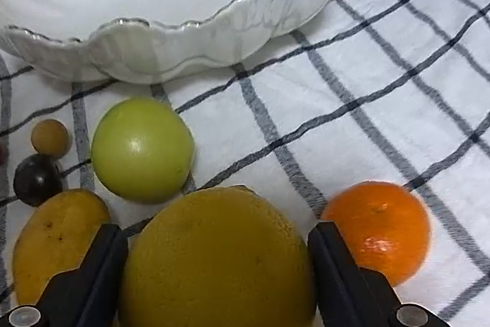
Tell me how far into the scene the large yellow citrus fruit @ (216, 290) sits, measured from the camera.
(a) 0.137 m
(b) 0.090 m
(b)
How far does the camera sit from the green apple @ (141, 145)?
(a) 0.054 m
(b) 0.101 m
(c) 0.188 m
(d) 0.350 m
(c)
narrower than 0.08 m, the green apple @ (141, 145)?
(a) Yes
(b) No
(a)
